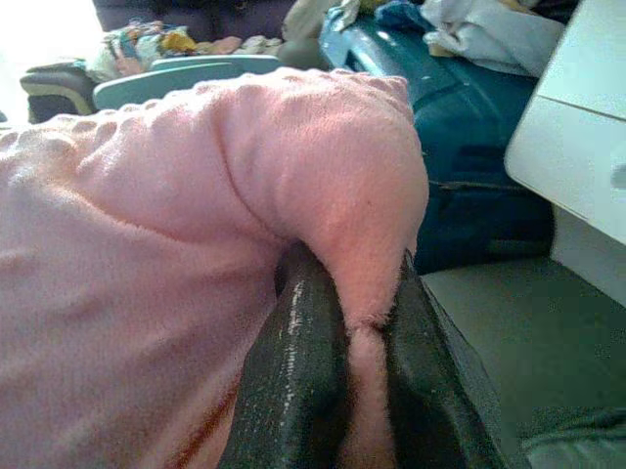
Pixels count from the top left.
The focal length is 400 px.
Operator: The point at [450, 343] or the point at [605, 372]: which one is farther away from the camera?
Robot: The point at [605, 372]
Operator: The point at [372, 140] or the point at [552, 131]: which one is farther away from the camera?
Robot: The point at [552, 131]
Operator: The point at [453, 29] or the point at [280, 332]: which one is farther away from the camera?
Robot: The point at [453, 29]
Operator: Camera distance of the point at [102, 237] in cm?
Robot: 9.6cm
